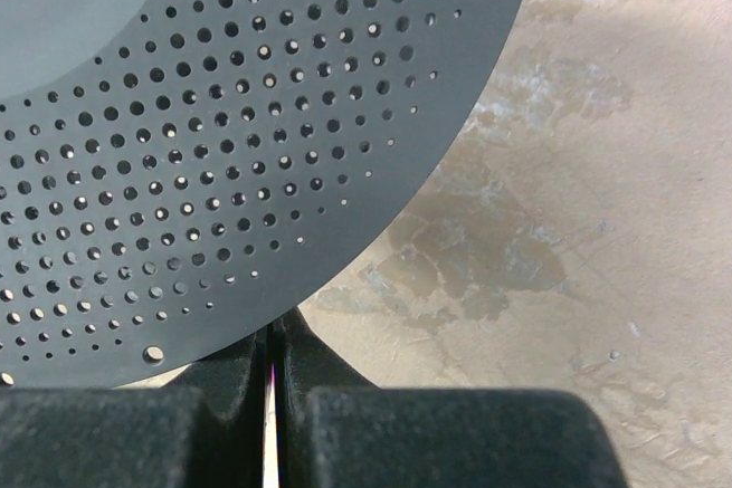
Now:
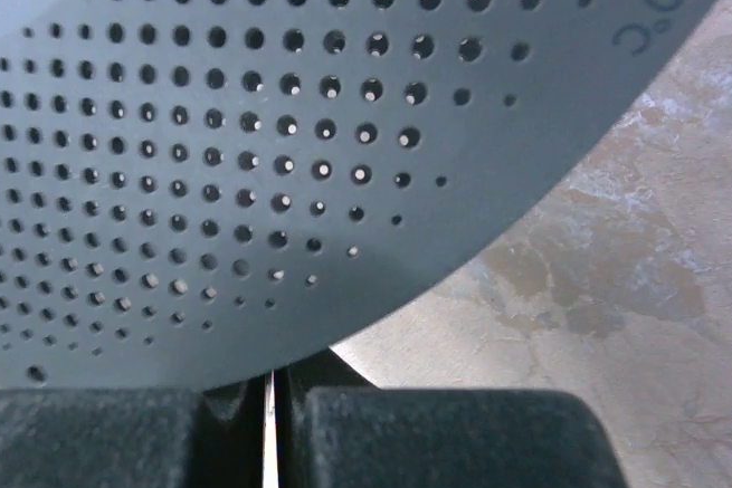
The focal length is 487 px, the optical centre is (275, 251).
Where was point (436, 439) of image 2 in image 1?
on the gripper
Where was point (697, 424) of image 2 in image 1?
[585, 375]
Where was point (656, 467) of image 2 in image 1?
hidden
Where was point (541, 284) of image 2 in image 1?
[434, 282]
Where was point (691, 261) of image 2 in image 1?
[545, 236]
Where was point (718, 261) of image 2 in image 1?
[564, 231]
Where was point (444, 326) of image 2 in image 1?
[360, 342]
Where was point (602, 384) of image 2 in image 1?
[505, 360]
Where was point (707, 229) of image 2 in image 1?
[550, 206]
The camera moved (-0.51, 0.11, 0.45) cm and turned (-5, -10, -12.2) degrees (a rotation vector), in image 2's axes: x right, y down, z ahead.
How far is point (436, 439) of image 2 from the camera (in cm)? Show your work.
Same point in image 1: it moves with the camera, so can't triangulate
Depth by eye ~ 3.2 cm
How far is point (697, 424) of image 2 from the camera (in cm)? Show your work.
Same point in image 1: (585, 375)
Lens distortion: too large to triangulate
Depth by eye ~ 17.3 cm
